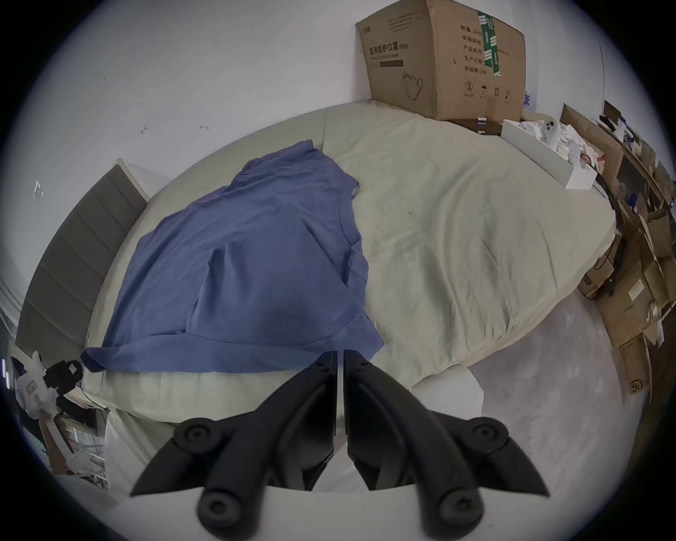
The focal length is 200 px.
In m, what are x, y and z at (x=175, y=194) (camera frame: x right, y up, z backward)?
(-0.667, 0.314, -0.603)

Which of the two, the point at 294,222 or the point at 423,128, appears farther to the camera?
the point at 423,128

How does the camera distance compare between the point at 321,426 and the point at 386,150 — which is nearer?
the point at 321,426

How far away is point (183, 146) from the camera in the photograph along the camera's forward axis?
75.0cm

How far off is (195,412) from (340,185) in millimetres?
393

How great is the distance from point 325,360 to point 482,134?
698mm

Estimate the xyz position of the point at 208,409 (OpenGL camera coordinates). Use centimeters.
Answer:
(-14.9, -15.9, -16.2)

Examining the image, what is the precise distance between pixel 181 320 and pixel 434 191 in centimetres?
42.9

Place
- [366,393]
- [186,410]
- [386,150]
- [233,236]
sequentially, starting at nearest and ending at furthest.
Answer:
[366,393], [186,410], [233,236], [386,150]

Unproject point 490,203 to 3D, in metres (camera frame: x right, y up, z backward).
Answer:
(0.234, 0.103, -0.237)

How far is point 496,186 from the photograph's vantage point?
25.7 centimetres

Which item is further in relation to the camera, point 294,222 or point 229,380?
point 294,222

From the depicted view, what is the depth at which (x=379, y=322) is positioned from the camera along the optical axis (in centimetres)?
18.3

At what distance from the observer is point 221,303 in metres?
0.231

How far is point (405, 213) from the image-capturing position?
254 millimetres

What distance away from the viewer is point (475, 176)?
0.280m

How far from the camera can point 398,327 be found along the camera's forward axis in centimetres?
17.6

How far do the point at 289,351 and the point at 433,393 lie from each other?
0.142 metres

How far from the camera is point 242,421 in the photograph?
5.2 centimetres

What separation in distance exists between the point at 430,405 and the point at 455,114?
0.814 metres

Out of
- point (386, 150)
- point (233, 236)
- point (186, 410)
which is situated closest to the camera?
point (186, 410)

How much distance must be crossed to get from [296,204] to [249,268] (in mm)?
129

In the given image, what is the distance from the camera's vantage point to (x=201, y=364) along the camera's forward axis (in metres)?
0.192
